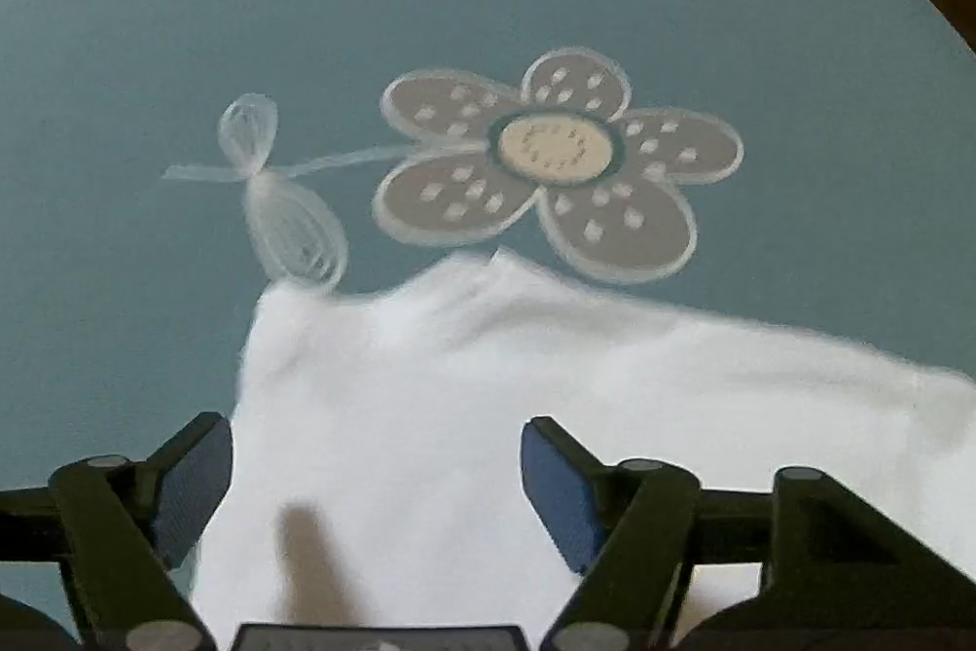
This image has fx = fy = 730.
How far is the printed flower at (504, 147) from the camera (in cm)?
32.1
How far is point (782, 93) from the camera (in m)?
0.32
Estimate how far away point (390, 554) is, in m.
0.18
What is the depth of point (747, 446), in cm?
18.4
